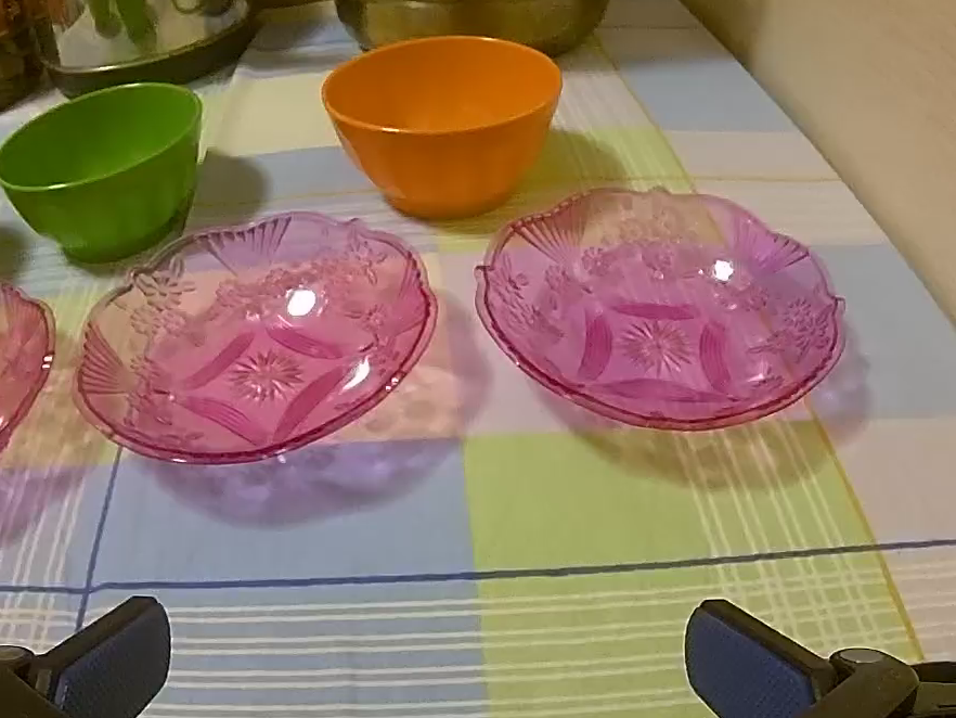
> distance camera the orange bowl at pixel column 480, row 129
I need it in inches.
Somewhere near 17.0 in.
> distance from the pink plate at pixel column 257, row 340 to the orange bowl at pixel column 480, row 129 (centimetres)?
They're about 17.0 cm apart.
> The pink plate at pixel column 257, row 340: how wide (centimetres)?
It's about 18.2 cm across.
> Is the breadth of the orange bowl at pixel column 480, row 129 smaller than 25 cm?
yes
